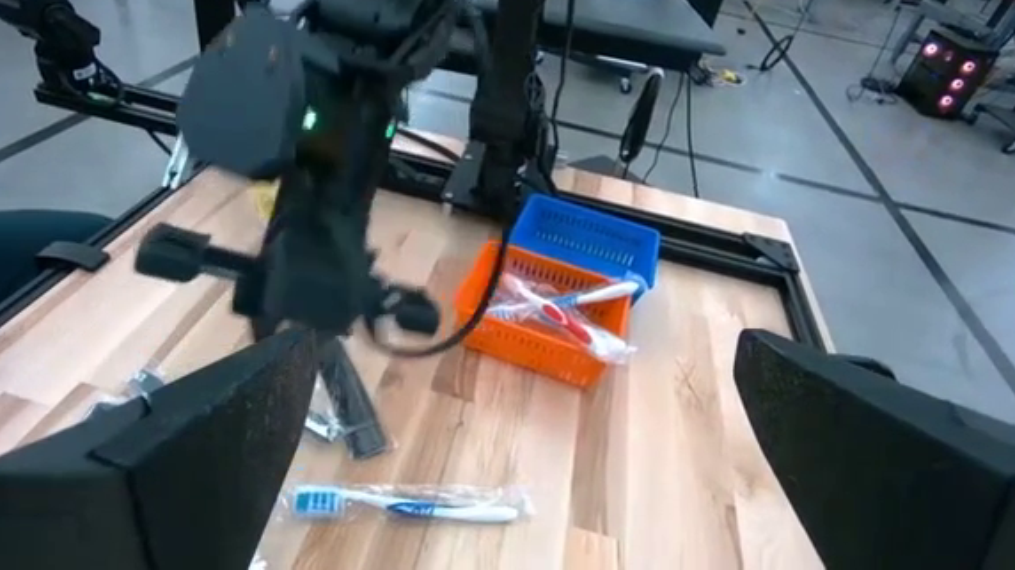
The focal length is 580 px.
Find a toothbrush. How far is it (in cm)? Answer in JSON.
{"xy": [318, 499], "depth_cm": 40.3}
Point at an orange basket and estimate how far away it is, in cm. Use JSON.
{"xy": [527, 345], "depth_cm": 51.4}
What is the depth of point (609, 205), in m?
0.765
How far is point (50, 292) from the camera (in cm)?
52.5
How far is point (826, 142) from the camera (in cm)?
340.1
